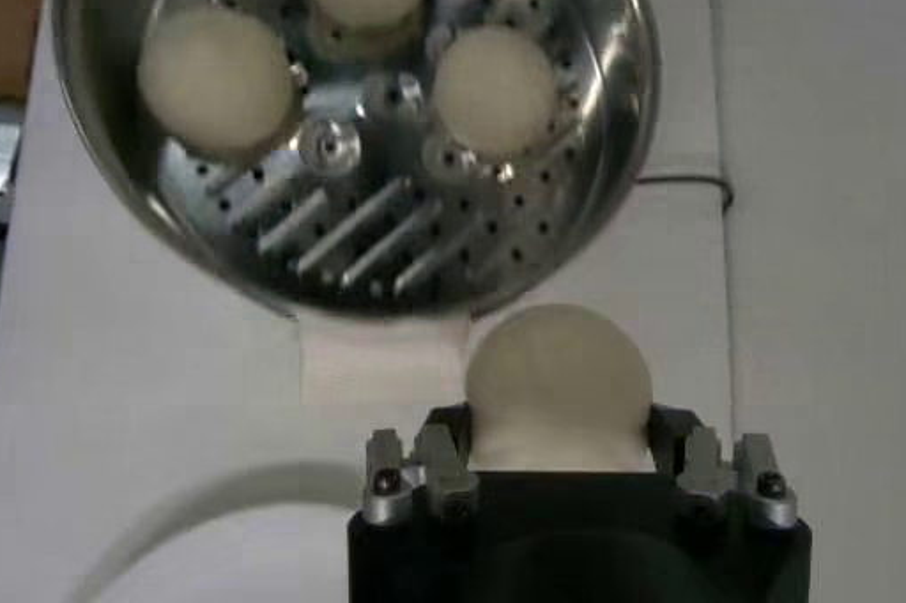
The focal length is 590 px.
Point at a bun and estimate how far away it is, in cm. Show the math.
Position in the image: (556, 382)
Opposite edges: (466, 387), (652, 387)
Apparent size = 652 - 466 = 186 px
Real size: about 7.2 cm
Depth = focal length * real size / apparent size = 590 * 7.2 / 186 = 22.8 cm
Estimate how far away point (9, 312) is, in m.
0.427
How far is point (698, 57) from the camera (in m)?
0.588
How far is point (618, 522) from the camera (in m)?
0.146
